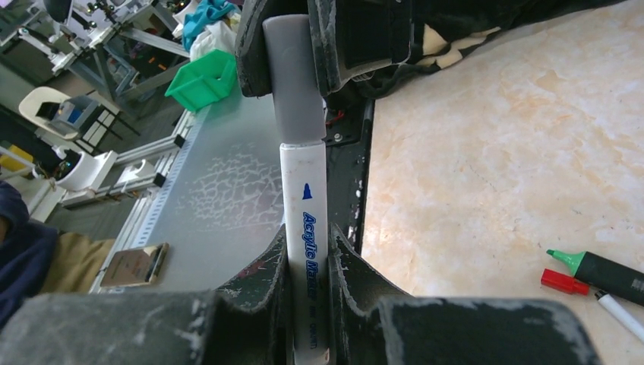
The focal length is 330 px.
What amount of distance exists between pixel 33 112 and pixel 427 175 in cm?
384.9

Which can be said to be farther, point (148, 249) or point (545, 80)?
point (148, 249)

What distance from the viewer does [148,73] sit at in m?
3.378

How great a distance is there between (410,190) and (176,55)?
3.406m

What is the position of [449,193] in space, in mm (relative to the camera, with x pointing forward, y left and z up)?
(402, -156, -11)

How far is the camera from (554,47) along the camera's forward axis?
443mm

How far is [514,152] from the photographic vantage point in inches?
15.32

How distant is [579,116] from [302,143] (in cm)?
41.5

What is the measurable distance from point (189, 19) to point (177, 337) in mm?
1118

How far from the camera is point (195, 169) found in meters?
0.735

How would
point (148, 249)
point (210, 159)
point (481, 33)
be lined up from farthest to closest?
point (210, 159), point (148, 249), point (481, 33)

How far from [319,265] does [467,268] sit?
0.290 metres

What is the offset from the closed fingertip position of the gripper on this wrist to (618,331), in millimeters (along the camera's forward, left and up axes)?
(112, -242, -98)

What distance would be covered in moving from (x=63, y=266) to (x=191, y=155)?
1.706 feet

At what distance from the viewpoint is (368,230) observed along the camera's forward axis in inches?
16.95

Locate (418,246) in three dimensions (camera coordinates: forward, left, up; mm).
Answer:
(385, -112, -72)

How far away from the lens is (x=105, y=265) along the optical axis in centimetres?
69.3

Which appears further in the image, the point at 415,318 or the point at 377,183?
the point at 377,183

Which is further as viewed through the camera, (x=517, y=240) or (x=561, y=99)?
(x=561, y=99)

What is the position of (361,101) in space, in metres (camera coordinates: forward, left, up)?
(0.571, -0.068, 0.145)

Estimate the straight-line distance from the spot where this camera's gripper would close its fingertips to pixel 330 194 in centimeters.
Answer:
34.5

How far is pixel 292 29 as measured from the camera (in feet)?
0.262

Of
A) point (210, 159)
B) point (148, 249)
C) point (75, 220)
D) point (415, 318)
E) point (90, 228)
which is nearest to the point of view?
point (415, 318)

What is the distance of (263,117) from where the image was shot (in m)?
0.710

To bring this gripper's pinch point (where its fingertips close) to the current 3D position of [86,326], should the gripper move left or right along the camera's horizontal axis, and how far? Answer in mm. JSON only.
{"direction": "left", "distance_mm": 19}

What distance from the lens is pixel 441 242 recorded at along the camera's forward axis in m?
0.374

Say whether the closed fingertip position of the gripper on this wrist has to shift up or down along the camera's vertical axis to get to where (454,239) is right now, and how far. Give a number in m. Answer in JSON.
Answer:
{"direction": "down", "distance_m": 0.040}
